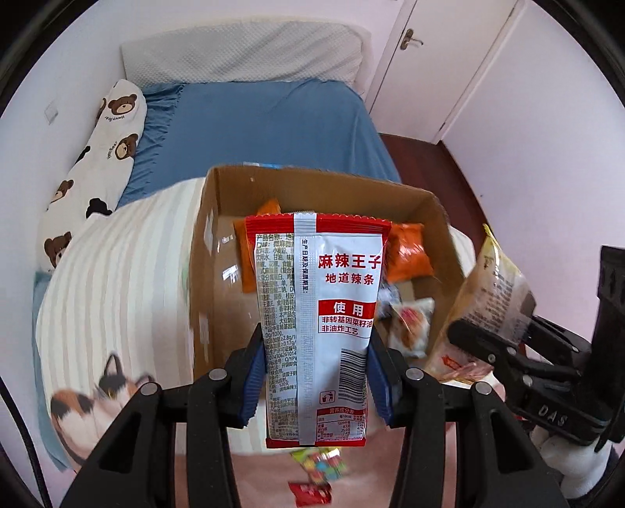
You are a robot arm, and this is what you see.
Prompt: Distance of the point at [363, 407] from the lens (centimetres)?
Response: 10.1 cm

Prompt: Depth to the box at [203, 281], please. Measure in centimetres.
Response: 23.6 cm

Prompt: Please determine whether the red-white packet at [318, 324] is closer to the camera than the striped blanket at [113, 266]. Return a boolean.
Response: true

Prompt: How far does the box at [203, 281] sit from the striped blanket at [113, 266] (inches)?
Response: 7.0 in

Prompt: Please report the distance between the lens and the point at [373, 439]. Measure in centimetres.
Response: 27.7 cm

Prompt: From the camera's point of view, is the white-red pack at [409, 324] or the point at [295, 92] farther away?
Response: the point at [295, 92]

